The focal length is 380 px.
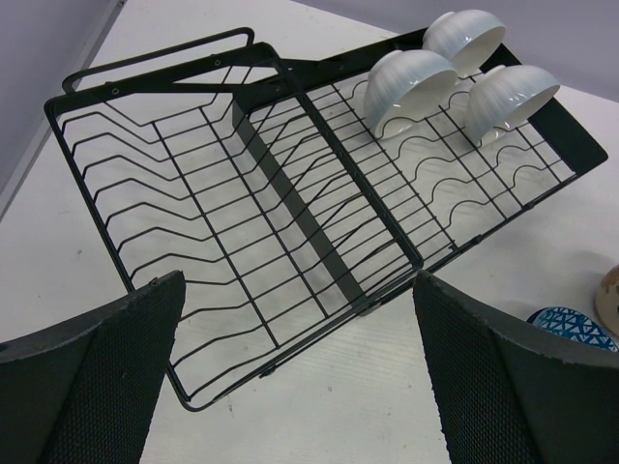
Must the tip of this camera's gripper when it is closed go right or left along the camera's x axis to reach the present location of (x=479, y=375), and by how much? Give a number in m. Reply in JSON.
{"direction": "right", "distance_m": 0.048}

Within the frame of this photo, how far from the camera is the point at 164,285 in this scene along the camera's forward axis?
0.430 ft

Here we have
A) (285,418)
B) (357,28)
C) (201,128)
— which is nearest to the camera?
(285,418)

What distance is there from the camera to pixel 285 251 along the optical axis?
417 millimetres

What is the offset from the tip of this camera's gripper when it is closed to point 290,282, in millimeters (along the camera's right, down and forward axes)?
(-19, 27, 259)

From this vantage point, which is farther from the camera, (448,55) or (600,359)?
(448,55)

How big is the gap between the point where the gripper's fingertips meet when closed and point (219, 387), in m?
0.254

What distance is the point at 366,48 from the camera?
481 millimetres

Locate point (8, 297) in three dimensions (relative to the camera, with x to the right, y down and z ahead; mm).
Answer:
(-290, 59, 351)

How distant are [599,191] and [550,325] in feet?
0.967

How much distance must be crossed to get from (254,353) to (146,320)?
27.5 centimetres

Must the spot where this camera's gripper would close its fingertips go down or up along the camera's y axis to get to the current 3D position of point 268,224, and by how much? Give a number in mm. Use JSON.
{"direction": "up", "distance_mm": 36}

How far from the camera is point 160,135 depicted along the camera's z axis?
0.436 meters

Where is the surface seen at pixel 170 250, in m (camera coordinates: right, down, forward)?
(-0.154, 0.017, 0.399)

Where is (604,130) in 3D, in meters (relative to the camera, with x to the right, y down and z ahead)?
(0.478, -0.174, 0.616)

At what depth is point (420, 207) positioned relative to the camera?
0.470 m

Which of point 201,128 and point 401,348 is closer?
point 401,348

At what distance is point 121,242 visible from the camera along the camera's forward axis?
389 millimetres

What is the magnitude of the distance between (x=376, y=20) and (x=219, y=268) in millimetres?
479

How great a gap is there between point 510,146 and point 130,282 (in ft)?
1.700

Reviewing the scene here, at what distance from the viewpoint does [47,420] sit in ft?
0.241

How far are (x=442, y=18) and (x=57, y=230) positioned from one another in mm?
517

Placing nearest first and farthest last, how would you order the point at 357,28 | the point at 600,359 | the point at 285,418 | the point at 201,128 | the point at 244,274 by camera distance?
the point at 600,359 < the point at 285,418 < the point at 244,274 < the point at 201,128 < the point at 357,28

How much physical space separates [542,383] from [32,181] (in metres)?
0.485

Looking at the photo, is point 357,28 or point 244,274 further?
point 357,28

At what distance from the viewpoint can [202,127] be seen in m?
0.461

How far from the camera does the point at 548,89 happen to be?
0.444 m
